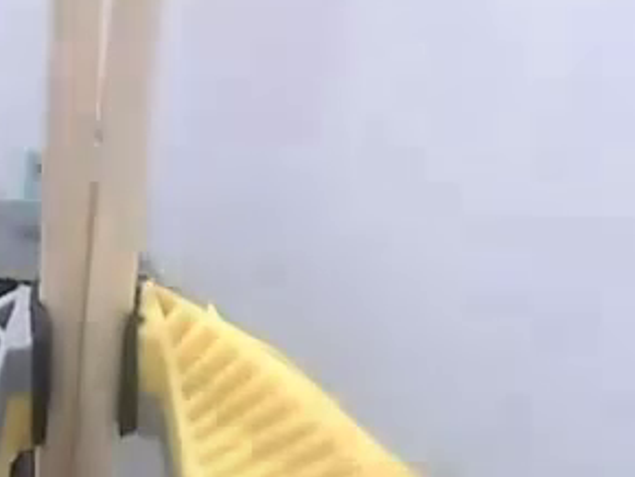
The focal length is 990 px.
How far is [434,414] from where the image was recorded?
1.15m

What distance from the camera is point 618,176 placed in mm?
1010

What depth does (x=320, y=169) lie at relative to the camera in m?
1.32

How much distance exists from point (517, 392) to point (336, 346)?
10.91 inches

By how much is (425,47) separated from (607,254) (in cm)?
34.4

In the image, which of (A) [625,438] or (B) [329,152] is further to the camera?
(B) [329,152]

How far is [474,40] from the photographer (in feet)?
3.79

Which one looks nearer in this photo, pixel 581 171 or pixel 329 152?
pixel 581 171

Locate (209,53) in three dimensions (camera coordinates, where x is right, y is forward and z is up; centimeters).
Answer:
(-16.3, 151.1, 28.3)

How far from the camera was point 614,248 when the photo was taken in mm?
1004

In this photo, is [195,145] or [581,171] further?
[195,145]

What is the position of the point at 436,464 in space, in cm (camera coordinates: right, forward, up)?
(12.3, 113.9, -24.0)

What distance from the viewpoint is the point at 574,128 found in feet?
3.45

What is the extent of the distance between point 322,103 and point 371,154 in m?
0.12

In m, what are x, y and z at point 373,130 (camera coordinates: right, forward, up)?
(0.070, 1.259, 0.135)

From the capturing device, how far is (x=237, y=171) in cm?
144.9

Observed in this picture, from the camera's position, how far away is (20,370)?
111 mm

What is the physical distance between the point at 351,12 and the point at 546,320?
485mm

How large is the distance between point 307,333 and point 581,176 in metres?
0.43

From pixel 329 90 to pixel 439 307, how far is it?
1.102ft

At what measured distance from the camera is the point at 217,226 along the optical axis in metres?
1.47
